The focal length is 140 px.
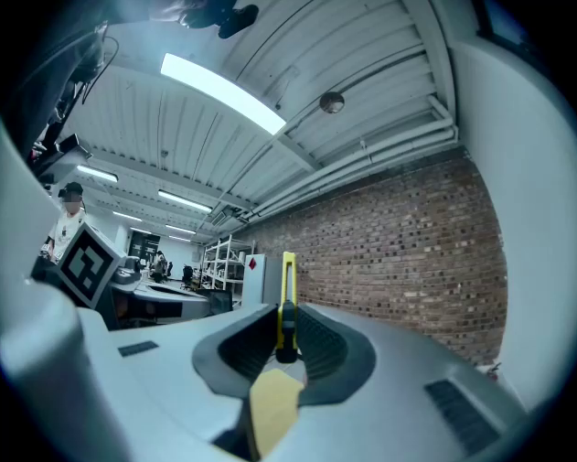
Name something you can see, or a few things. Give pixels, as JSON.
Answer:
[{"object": "yellow utility knife", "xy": [285, 299]}]

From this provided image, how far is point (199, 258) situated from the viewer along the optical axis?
4.722m

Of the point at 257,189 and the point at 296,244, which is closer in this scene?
the point at 296,244

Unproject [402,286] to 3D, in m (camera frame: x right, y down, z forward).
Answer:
(1.086, 0.522, 1.034)

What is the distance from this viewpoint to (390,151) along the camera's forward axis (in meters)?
1.119

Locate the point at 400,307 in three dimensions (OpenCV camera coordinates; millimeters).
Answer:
(1065, 719, 984)

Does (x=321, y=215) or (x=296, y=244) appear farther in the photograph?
(x=296, y=244)

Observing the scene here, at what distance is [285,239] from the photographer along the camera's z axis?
7.957 ft

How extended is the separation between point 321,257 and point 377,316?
0.966 metres

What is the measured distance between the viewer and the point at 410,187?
117.3cm

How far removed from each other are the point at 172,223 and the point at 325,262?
198.64 inches

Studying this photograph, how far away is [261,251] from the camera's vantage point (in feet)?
9.480

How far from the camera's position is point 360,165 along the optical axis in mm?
1370

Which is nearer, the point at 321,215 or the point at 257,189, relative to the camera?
the point at 321,215

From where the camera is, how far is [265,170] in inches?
84.38

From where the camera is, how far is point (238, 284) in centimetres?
329.1

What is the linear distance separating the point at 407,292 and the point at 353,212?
1066 millimetres

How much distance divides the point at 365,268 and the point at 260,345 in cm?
157.8
